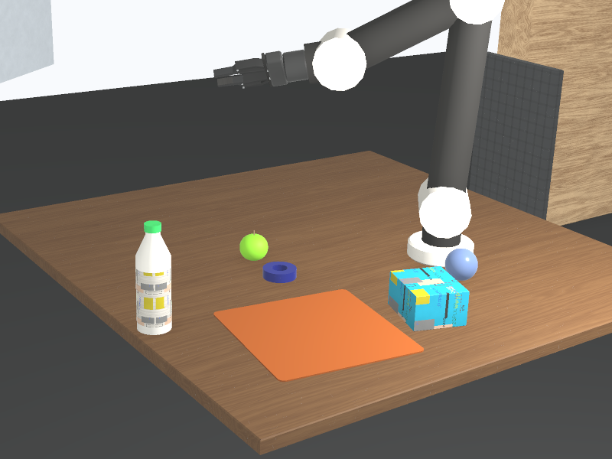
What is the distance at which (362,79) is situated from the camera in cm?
694.3

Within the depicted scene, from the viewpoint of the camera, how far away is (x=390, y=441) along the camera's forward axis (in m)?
2.786

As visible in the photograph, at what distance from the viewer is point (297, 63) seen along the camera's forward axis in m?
2.151

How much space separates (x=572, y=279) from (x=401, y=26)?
2.061ft

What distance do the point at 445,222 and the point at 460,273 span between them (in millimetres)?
127

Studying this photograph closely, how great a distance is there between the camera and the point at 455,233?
2206 mm

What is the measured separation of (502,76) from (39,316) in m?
1.898

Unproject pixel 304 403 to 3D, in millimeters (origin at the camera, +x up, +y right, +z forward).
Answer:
(-275, -3, 1672)

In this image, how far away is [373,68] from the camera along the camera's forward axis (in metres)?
7.302

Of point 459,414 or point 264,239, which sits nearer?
point 264,239

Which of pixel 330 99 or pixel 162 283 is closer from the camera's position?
pixel 162 283

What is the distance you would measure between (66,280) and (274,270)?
0.414m

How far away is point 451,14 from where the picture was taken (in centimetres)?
207.5

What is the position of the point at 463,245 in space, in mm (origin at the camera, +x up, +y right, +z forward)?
(-35, 335, 2250)

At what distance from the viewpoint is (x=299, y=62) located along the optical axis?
2150mm

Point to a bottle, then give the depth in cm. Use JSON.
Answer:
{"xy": [153, 282], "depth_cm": 184.6}

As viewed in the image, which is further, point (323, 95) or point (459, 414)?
point (323, 95)

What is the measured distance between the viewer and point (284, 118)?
5.935 meters
